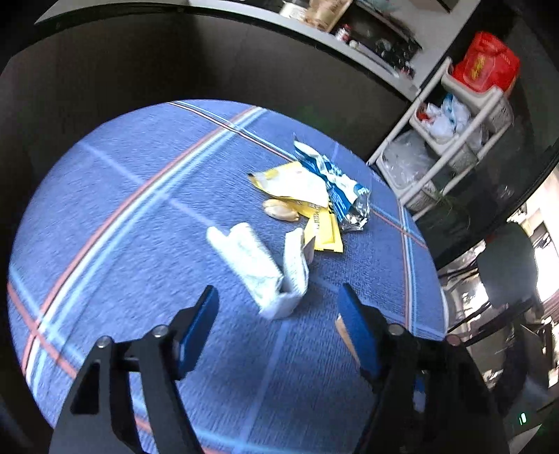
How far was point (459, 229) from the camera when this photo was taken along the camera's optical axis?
0.718 m

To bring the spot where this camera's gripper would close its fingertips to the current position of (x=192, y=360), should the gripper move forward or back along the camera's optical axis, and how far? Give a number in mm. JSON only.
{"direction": "back", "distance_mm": 62}

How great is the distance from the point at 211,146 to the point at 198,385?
24.7 cm

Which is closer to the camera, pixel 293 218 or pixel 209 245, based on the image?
pixel 209 245

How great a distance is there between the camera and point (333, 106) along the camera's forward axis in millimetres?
942

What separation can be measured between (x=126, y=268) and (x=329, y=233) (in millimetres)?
180

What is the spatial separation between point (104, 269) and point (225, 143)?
20.6cm

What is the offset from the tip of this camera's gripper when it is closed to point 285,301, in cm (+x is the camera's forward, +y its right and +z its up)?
(1.4, 0.4, -1.3)

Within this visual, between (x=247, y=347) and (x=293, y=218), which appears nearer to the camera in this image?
(x=247, y=347)

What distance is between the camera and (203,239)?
171mm

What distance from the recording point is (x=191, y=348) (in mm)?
71

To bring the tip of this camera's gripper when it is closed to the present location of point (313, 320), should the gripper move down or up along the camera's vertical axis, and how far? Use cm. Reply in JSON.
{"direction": "down", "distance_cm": 4.0}

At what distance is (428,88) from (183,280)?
3.698ft

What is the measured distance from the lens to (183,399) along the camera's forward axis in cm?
9.6

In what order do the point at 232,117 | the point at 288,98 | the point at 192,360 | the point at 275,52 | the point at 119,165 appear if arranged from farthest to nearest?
1. the point at 288,98
2. the point at 275,52
3. the point at 232,117
4. the point at 119,165
5. the point at 192,360

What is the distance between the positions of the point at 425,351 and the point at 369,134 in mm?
1284

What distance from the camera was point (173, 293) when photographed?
0.136m

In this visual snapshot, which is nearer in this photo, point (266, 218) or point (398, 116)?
point (266, 218)

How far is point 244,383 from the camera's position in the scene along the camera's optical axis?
120 millimetres

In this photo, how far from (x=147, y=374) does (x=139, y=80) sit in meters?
0.870

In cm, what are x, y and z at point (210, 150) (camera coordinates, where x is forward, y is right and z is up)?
(23.5, -8.3, 9.8)

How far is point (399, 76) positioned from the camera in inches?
32.72

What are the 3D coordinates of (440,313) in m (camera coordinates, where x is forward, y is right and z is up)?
(0.245, 0.247, -0.125)

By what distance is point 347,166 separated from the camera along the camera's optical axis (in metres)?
0.351

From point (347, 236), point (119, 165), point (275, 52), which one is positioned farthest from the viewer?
point (275, 52)

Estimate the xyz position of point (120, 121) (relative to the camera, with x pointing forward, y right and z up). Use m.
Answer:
(0.201, -0.214, 0.148)

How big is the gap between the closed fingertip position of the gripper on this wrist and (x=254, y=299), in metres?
0.039
